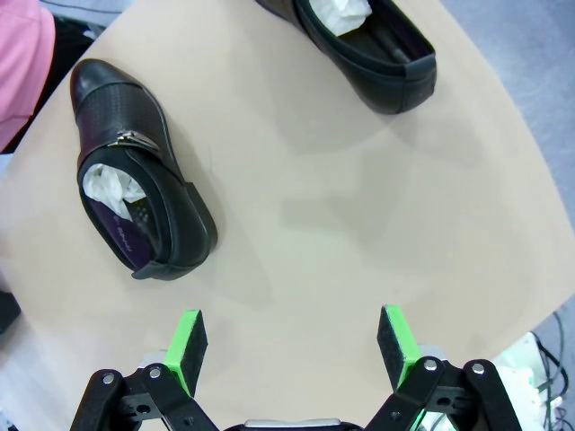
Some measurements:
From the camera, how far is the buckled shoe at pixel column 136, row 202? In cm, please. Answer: 26.8 centimetres.
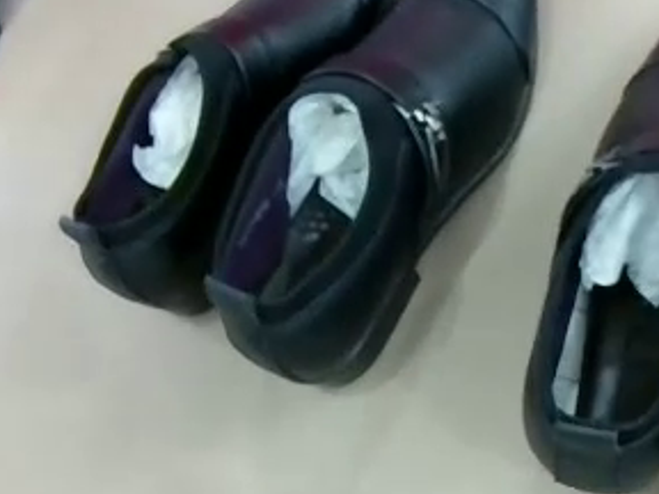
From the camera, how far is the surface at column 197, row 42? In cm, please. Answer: 39.7 centimetres.
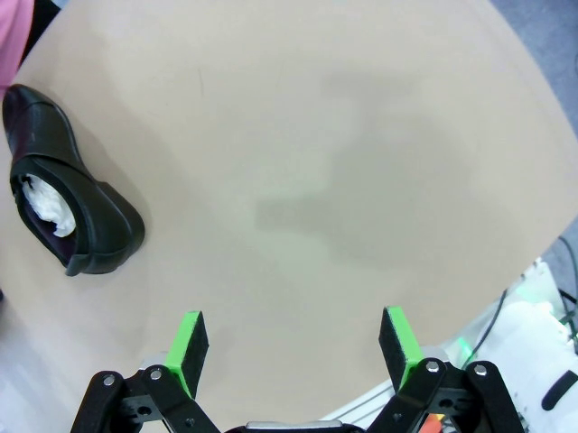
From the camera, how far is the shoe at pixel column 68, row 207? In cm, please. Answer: 25.0 centimetres.
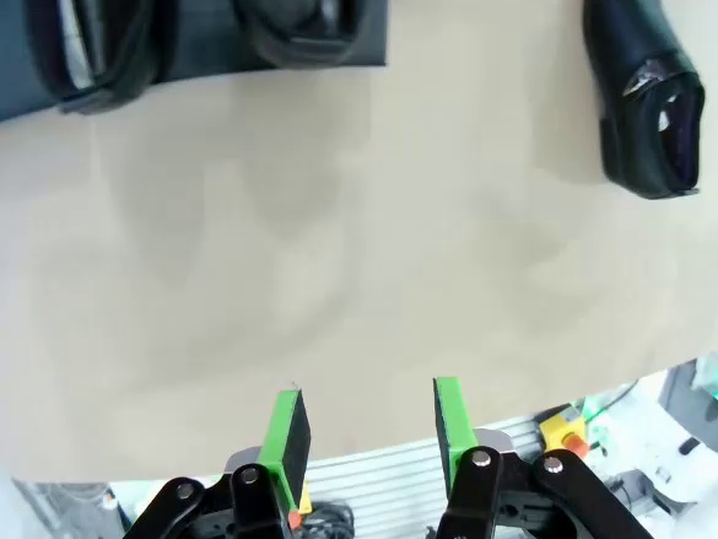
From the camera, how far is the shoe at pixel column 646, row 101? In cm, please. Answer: 32.0 centimetres.
